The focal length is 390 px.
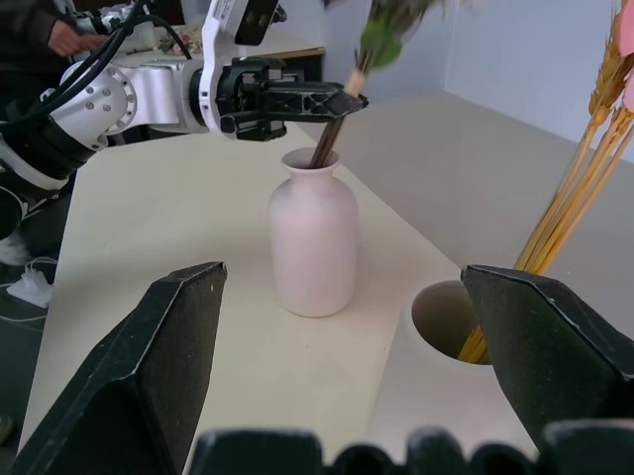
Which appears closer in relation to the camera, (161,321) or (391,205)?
(161,321)

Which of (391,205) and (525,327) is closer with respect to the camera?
(525,327)

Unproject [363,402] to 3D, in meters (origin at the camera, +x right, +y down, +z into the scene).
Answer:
(0.037, 0.121, 0.285)

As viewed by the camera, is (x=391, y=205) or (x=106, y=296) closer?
(x=106, y=296)

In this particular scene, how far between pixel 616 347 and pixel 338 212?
24.5 centimetres

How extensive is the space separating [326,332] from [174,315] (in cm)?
28.1

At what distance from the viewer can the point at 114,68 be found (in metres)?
0.292

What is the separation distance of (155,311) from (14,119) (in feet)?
1.009

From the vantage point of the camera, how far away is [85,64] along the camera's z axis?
28.2 centimetres

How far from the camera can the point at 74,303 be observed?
38.2 cm

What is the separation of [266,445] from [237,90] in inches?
10.64

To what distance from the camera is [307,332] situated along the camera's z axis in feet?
1.118

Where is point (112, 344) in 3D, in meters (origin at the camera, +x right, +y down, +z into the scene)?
(-0.032, 0.017, 0.062)

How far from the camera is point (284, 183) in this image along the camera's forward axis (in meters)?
0.294

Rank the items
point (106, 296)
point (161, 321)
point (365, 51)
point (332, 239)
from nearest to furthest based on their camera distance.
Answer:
point (161, 321)
point (365, 51)
point (332, 239)
point (106, 296)

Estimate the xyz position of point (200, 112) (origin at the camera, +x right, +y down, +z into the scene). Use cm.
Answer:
(-8.6, -9.6, 29.9)

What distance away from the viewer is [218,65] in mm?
272

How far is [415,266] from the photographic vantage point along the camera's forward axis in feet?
1.339

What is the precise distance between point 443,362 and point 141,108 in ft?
0.926

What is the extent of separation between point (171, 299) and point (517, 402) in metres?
0.072

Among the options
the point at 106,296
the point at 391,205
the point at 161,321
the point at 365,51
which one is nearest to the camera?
the point at 161,321

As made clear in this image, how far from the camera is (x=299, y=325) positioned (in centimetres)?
34.7

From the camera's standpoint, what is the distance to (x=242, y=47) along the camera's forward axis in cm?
27.7
